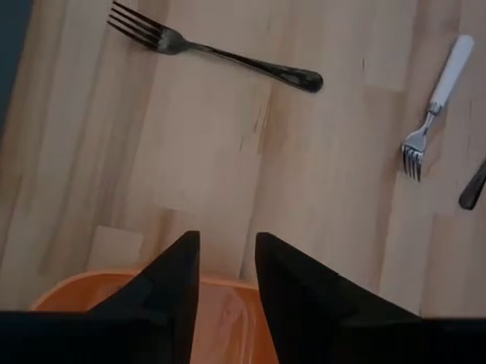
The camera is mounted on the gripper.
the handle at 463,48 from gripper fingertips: 39.1 centimetres
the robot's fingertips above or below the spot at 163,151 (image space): below
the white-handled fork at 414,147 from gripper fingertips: 31.2 centimetres
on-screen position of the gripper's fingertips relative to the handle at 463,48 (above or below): below
